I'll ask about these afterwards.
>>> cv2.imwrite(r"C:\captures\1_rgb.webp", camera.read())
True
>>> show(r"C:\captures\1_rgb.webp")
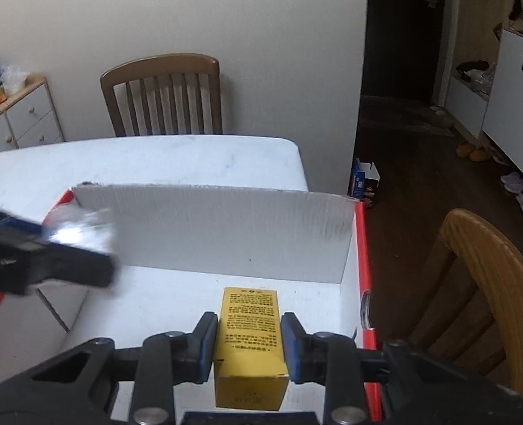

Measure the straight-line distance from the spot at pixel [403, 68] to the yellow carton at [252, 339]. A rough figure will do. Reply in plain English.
Approximately 3.0 m.

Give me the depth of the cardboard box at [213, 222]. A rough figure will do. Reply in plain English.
Its depth is about 0.3 m.

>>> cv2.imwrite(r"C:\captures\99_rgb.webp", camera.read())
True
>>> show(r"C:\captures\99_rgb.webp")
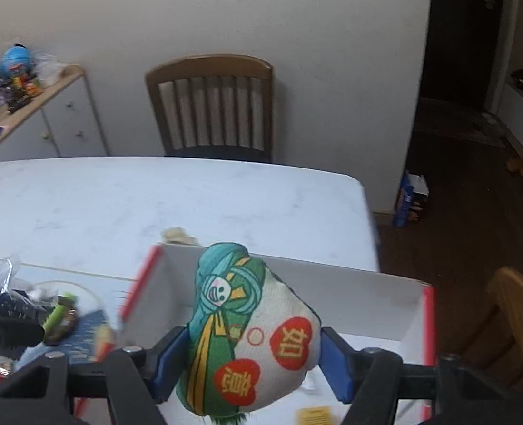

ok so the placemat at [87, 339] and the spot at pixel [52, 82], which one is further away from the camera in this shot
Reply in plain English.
My answer is the spot at pixel [52, 82].

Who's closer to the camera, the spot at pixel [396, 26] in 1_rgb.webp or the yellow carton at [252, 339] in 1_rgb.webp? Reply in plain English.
The yellow carton at [252, 339] in 1_rgb.webp, I think.

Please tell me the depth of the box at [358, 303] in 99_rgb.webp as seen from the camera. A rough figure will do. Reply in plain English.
About 0.3 m from the camera.

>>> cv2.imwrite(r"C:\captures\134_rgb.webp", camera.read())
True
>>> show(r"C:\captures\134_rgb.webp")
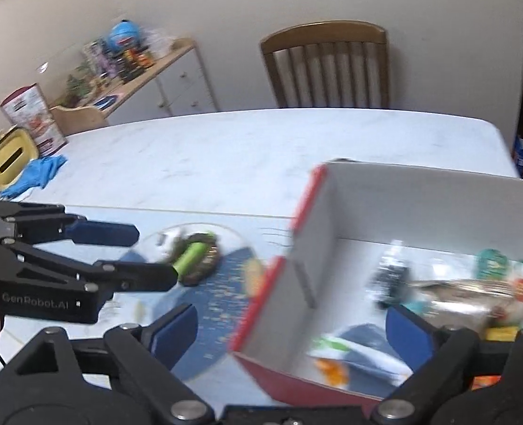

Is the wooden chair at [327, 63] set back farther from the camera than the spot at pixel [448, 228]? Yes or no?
Yes

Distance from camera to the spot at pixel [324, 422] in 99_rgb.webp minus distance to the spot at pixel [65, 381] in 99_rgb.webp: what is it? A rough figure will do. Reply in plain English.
The gap is 0.2 m.

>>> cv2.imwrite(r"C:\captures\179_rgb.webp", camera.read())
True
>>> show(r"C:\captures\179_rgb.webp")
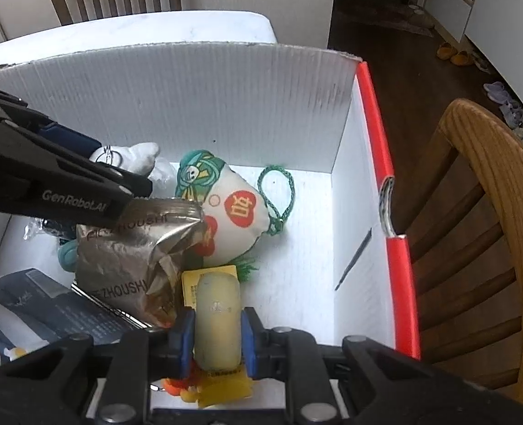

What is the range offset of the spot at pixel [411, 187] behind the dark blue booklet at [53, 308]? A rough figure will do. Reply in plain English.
Just about 0.3 m.

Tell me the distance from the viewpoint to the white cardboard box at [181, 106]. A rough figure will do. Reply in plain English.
Approximately 0.2 m.

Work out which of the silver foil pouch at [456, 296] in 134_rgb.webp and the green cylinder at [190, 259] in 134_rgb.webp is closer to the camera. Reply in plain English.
The silver foil pouch is in front.

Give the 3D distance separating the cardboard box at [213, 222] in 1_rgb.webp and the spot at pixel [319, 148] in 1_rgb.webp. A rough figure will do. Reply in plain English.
Around 1.2 m, point to point.

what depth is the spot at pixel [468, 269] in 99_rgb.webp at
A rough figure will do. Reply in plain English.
The spot at pixel [468, 269] in 99_rgb.webp sits about 1.4 m away.

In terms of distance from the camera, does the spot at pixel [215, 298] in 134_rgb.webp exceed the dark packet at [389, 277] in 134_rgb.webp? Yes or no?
Yes

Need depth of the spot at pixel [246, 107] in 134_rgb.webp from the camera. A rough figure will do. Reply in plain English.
That's 1.5 m.

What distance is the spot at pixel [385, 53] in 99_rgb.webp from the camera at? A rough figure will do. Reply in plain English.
Maybe 1.1 m.

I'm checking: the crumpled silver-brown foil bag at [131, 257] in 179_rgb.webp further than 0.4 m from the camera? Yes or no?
No

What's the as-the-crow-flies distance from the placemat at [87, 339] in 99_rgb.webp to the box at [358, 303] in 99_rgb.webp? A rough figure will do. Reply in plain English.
Looks like 0.3 m.

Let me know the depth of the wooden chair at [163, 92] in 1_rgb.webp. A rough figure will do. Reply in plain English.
Depth: 1.2 m.

